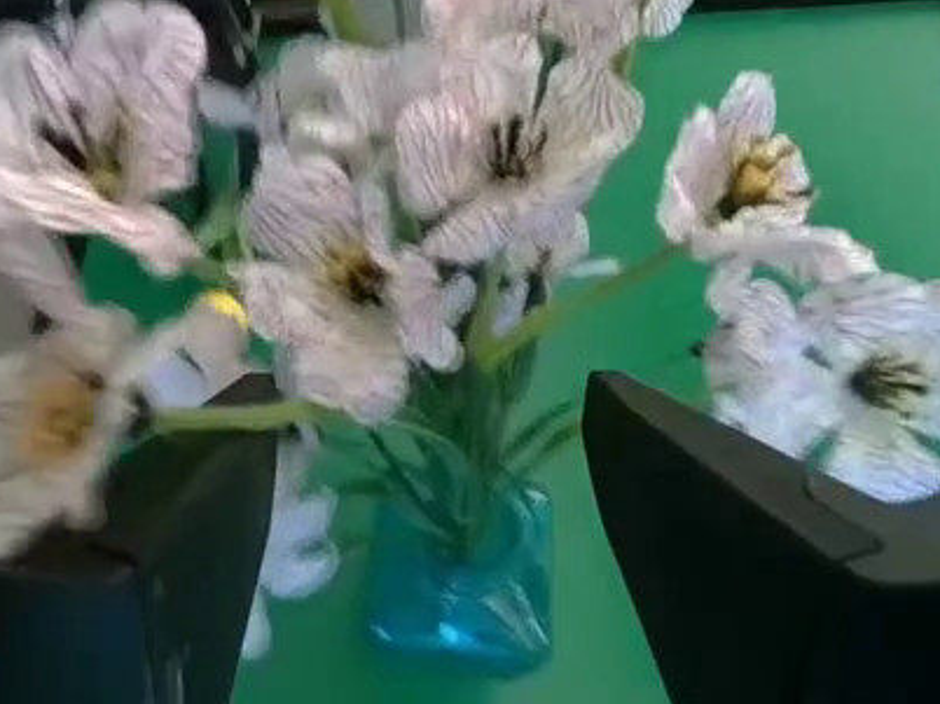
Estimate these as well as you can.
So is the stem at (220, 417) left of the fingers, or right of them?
left
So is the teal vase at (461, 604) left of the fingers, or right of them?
right
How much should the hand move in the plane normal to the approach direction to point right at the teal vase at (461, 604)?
right by 2.6 centimetres / down by 14.8 centimetres
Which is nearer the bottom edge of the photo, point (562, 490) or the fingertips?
point (562, 490)
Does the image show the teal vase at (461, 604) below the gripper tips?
yes
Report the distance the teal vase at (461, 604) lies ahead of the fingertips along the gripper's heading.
11.8 centimetres
